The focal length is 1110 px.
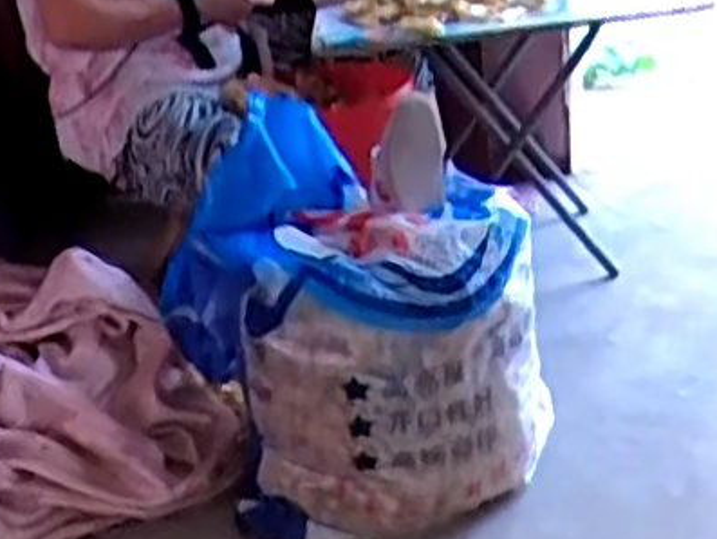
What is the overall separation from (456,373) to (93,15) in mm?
972

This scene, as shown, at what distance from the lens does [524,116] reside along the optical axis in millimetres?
2054

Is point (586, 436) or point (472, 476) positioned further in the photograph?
point (586, 436)

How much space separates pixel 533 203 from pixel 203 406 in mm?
736

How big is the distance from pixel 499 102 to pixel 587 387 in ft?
2.192

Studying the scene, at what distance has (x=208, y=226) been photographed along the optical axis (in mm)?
1336

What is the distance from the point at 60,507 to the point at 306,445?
337 millimetres

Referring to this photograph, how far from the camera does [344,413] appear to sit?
1243 millimetres

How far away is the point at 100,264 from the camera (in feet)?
5.258

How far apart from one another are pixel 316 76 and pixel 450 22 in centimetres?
44.1

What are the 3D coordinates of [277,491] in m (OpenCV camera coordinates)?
(-0.098, 0.269, 1.364)

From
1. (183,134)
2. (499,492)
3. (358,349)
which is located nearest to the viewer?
(358,349)

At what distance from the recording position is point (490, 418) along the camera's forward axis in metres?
1.265

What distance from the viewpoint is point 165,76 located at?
1.868 m

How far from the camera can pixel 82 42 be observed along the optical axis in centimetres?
187.2

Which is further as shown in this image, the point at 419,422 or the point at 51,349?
the point at 51,349

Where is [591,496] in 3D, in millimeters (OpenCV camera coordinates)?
(283, 276, 1341)

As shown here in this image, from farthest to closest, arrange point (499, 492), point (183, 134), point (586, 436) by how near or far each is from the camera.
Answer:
point (183, 134)
point (586, 436)
point (499, 492)

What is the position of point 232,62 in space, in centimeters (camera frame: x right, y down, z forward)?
(-21.5, -35.2, 191.1)

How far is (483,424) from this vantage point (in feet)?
4.149

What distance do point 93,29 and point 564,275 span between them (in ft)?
3.023

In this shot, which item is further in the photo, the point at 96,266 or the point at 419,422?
the point at 96,266

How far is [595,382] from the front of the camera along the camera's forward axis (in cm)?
157.7
